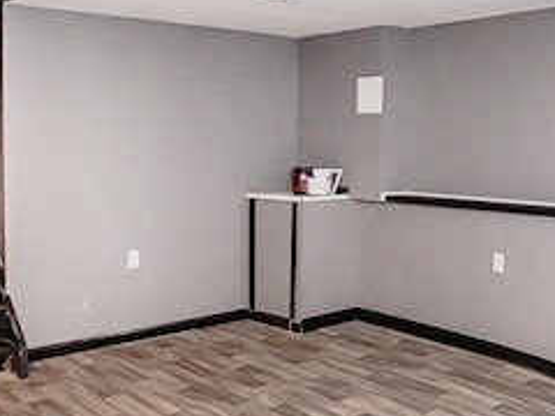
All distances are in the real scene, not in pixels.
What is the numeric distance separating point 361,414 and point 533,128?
1.98m

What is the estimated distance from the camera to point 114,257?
5.31 m

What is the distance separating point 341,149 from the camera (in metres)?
5.73

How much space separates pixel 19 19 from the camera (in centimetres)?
487

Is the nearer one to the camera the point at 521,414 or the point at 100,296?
the point at 521,414

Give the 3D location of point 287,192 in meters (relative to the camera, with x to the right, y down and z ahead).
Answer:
(0.10, -0.12, 5.98)

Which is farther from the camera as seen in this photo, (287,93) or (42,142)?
(287,93)

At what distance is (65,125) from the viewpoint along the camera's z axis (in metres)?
5.08

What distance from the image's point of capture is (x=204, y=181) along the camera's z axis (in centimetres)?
567

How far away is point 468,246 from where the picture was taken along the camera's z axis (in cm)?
487

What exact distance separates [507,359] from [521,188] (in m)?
1.05

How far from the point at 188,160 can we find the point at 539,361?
8.95 feet

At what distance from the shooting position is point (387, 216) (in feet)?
18.1

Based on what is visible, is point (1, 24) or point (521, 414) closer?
point (521, 414)

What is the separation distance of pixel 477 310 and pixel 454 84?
150 cm

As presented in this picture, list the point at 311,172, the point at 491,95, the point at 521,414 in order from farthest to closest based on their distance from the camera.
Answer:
the point at 311,172, the point at 491,95, the point at 521,414

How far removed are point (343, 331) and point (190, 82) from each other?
2039mm

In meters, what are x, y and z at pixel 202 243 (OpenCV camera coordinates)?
(-0.51, 0.25, 5.69)

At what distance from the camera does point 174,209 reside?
5.55 m

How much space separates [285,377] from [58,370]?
1340 millimetres

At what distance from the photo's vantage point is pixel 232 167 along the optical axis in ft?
19.0

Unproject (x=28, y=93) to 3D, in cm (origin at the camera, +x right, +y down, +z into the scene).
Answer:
(-145, -69, 494)

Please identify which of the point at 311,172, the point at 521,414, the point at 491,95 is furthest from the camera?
the point at 311,172
